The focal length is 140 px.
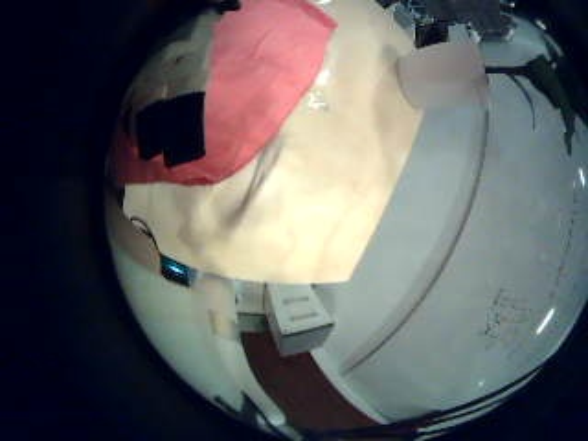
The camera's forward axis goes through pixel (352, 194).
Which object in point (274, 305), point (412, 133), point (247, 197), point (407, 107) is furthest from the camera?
point (274, 305)

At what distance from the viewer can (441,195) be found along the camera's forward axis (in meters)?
0.66

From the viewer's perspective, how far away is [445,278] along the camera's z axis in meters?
0.52

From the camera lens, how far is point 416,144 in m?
0.84

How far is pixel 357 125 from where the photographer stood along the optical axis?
0.25 meters

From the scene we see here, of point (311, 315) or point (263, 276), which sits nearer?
point (263, 276)

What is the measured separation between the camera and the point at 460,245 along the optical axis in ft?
1.73

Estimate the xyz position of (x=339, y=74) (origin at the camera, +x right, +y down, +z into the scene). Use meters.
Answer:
(-0.025, -0.217, 0.199)

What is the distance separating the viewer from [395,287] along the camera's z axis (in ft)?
2.19

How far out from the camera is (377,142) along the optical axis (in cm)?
29.4

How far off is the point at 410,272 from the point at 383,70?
2.788ft

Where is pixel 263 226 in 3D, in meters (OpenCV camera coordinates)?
(-0.149, 0.055, 0.202)

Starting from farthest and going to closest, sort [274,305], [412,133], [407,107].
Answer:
[274,305] > [412,133] > [407,107]

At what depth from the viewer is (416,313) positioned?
53.7cm

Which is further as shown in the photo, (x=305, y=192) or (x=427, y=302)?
(x=427, y=302)

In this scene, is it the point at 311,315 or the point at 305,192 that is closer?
the point at 305,192

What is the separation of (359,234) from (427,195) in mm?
556

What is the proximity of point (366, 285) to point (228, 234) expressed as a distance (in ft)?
2.82

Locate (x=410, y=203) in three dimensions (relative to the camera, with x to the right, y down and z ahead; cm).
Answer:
(33.7, 5.2, 76.9)

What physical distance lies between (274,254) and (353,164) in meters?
0.23

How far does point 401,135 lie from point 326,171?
0.23 m

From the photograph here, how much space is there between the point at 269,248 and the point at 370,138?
29.4 centimetres

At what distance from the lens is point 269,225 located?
207 mm
